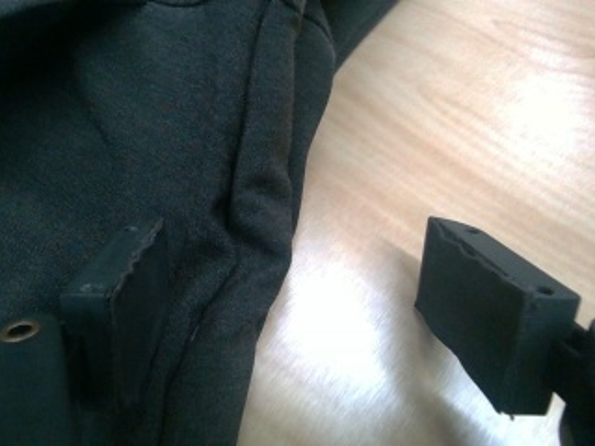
In the real scene, the spot at pixel x=337, y=220 and the spot at pixel x=467, y=203 are separated by 3.8 cm, point to point.
In the real scene, the spot at pixel x=287, y=287 and the spot at pixel x=203, y=385 are separated by 3.2 cm, point to point.
In the real scene, the spot at pixel x=408, y=333 and the spot at pixel x=313, y=383 are separated by 2.7 cm, point to point.
Between the spot at pixel x=313, y=383 and the spot at pixel x=337, y=220, the greater distance from the camera belongs to the spot at pixel x=337, y=220.
Measured from the camera, the spot at pixel x=467, y=203 sits behind the spot at pixel x=287, y=287 by 2.0 cm.
In this image, the depth of the spot at pixel x=521, y=203 is roughly 12.3 cm.
Relative to the camera, the spot at pixel x=203, y=385 sits at a depth of 8.1 cm.
Judging by eye, the spot at pixel x=408, y=333 is 10.4 cm from the camera.
